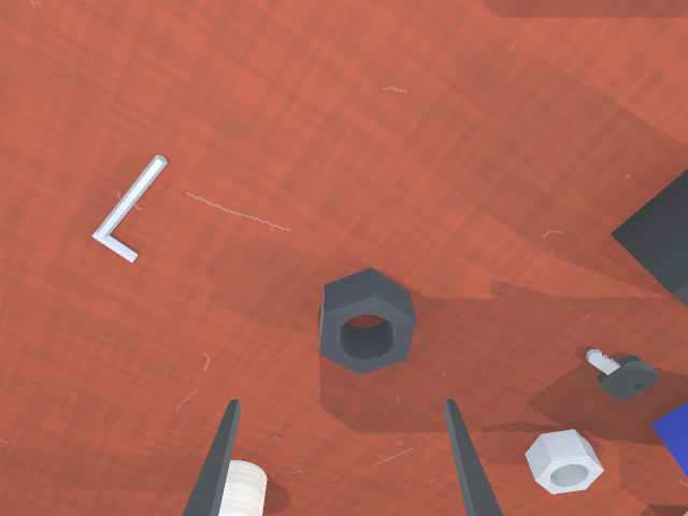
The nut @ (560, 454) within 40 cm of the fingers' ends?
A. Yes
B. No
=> A
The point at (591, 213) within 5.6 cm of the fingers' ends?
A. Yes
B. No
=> B
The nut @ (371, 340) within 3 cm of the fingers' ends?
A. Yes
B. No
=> B
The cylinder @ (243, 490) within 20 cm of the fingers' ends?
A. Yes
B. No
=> A
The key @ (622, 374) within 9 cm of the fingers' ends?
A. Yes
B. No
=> B
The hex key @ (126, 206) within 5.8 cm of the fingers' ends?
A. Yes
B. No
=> B
